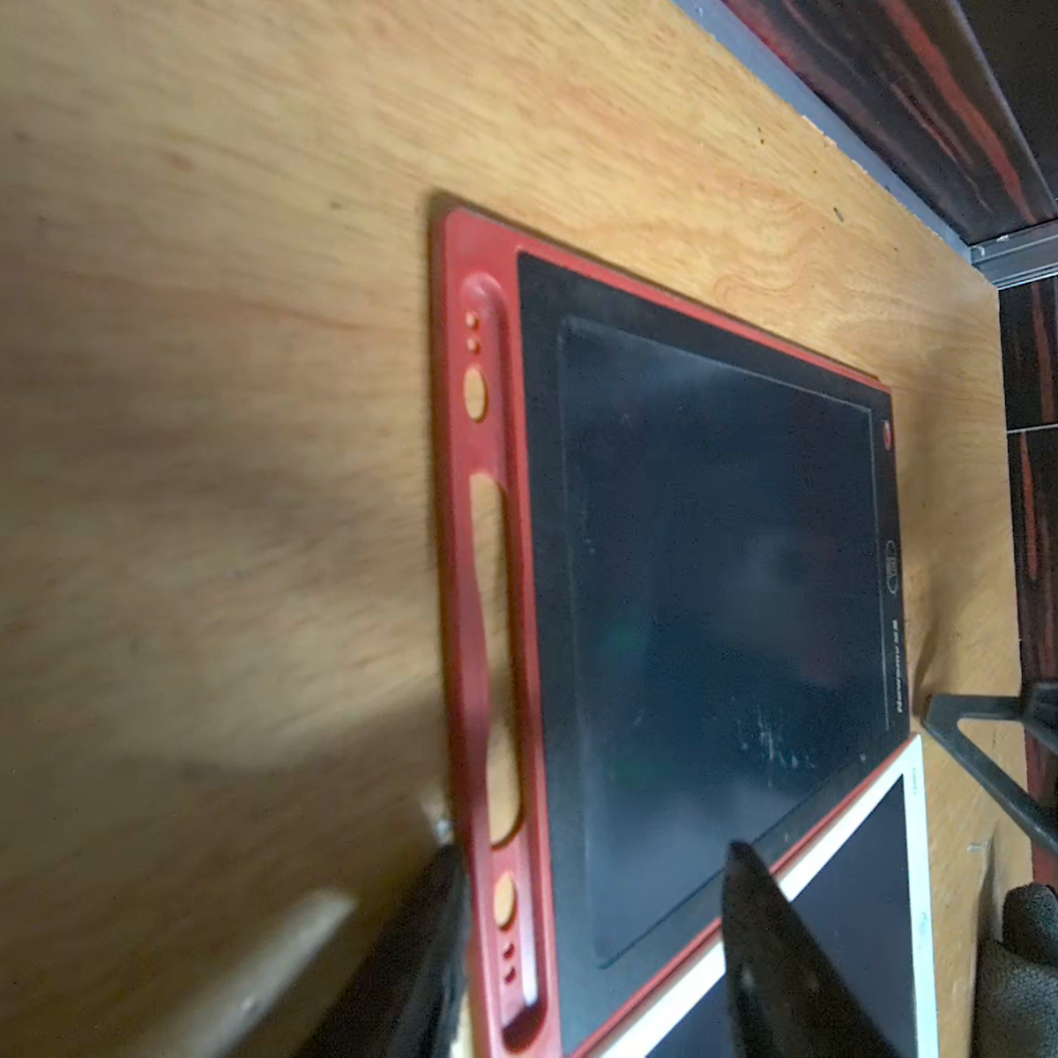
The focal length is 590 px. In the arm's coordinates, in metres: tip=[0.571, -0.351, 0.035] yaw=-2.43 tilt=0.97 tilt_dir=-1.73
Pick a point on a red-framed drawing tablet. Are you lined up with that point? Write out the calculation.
Red-framed drawing tablet: pixel (713, 597)
Spot straight below the gripper: (532, 850)
Offset right in the picture ≈ 0.059 m
Offset up in the picture ≈ 0.041 m
Picture right, in the arm's axes = (cos(yaw), sin(yaw)) = (cos(-2.43), sin(-2.43)) = (-0.757, -0.653)
Picture up, in the arm's axes = (-sin(yaw), cos(yaw)) = (0.653, -0.757)
Move = offset right * picture right + offset up * picture up = 0.059 * (-0.757, -0.653) + 0.041 * (0.653, -0.757) = (-0.018, -0.070) m
Goal = tip + move = (0.571, -0.351) + (-0.018, -0.070) = (0.553, -0.421) m
Length of the move = sqrt((-0.018)^2 + (-0.070)^2) = 0.072 m
Lined up (within 0.02 m)? 0.072 >= 0.02, so no
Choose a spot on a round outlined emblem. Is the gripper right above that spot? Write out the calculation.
Round outlined emblem: pixel (891, 563)
Spot straight below the gripper: (532, 850)
Offset right in the picture ≈ 0.202 m
Offset up in the picture ≈ 0.053 m
Picture right, in the arm's axes = (cos(yaw), sin(yaw)) = (cos(-2.43), sin(-2.43)) = (-0.757, -0.653)
Picture up, in the arm's axes = (-sin(yaw), cos(yaw)) = (0.653, -0.757)
Move = offset right * picture right + offset up * picture up = 0.202 * (-0.757, -0.653) + 0.053 * (0.653, -0.757) = (-0.118, -0.172) m
Goal = tip + move = (0.571, -0.351) + (-0.118, -0.172) = (0.453, -0.523) m
Length of the move = sqrt((-0.118)^2 + (-0.172)^2) = 0.209 m
Lined up (within 0.02 m)? 0.209 >= 0.02, so no
